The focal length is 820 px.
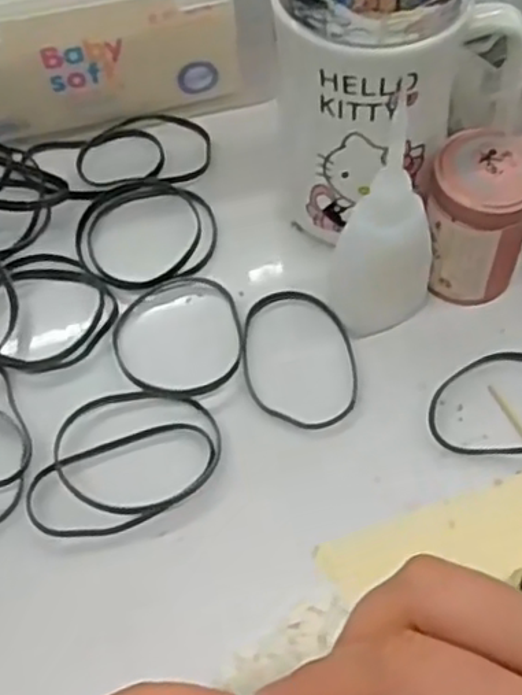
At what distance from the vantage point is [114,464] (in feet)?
1.072

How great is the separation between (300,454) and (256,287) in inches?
3.31

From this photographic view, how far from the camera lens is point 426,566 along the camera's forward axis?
19.3cm

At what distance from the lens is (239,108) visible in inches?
16.95

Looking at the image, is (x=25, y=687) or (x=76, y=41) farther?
(x=76, y=41)

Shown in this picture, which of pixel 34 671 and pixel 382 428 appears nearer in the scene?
pixel 34 671

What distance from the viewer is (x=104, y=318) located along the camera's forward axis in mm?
367

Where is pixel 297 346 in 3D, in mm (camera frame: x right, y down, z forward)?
(16, -1, 357)

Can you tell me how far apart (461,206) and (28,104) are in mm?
220

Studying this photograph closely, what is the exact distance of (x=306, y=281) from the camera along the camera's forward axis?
1.230ft

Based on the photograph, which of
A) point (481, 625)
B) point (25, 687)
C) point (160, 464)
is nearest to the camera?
point (481, 625)

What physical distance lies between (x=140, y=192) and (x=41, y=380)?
0.352 ft

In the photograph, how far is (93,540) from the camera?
1.032ft

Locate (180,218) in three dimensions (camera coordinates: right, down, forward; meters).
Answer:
(-0.038, -0.061, 0.392)

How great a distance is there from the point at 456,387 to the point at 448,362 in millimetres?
12

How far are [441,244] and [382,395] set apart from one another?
0.225 feet

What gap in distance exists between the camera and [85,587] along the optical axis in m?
0.308

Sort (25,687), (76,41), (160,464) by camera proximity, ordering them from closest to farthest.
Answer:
(25,687), (160,464), (76,41)

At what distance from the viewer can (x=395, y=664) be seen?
0.576ft

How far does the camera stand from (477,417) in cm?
33.7

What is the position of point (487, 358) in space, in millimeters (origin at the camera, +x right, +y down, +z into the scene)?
(98, 5, 352)

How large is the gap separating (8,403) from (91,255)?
8.1 centimetres

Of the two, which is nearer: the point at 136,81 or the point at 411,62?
the point at 411,62
